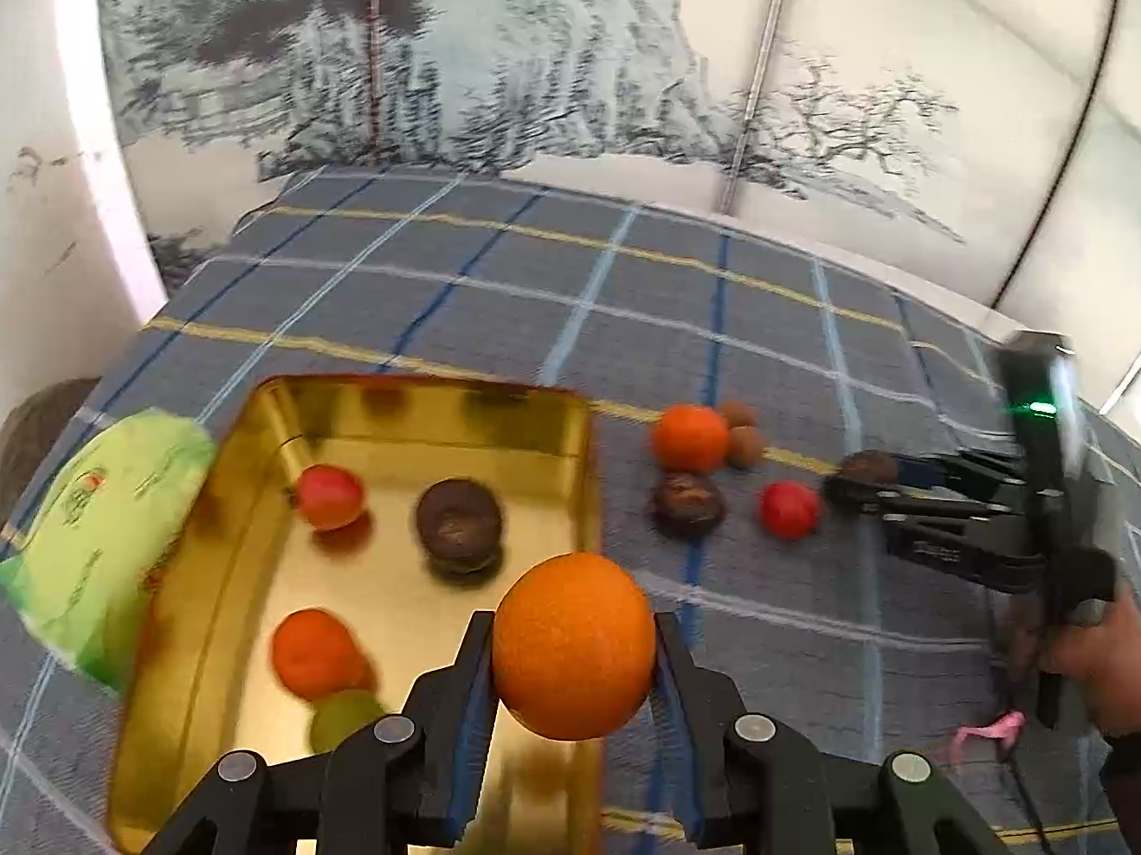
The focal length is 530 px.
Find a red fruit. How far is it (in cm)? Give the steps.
Pixel: (788, 507)
Edges: (781, 539), (796, 482)
Size in pixels = sqrt((796 - 781)^2 + (539 - 482)^2) = 59 px
True size: about 3.0 cm
Distance from the camera = focal length * true size / size in pixels = 530 * 3.0 / 59 = 26.9 cm
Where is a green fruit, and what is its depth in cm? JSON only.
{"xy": [351, 710], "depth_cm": 16.6}
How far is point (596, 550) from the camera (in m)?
0.207
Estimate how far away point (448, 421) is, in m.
0.268
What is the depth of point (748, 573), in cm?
25.9
